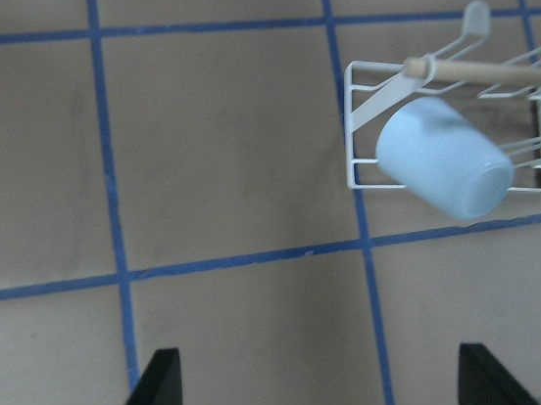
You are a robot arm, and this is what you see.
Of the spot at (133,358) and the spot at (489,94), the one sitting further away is the spot at (489,94).
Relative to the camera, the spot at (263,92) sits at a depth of 18.2 inches.
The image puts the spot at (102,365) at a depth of 16.7 inches.
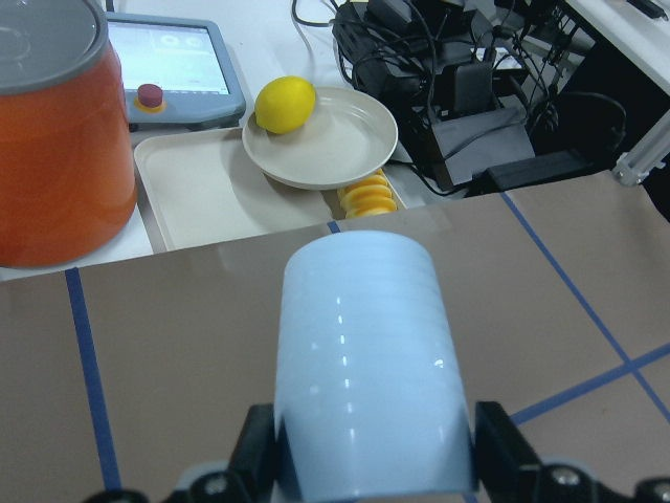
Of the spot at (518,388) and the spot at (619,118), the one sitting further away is the spot at (619,118).
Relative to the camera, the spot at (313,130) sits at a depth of 25.5 inches.
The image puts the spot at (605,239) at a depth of 23.7 inches.
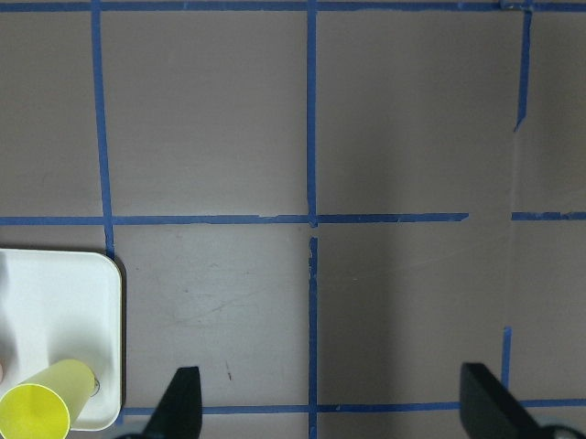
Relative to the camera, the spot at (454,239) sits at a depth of 20.2 inches.
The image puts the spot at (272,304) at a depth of 20.4 inches.
